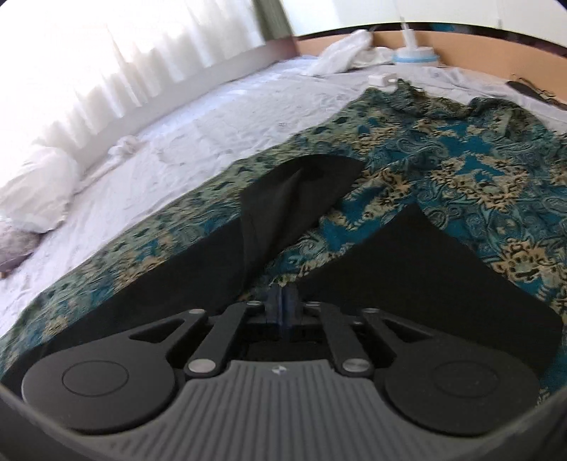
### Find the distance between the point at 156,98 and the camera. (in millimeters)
It's about 1263 mm away.

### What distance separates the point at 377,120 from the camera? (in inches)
Around 16.3 in.

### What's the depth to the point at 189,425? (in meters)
Around 0.037 m.

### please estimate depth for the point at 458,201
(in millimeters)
I'd estimate 236 mm.

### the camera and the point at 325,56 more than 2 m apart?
No.

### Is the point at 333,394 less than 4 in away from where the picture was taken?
Yes.

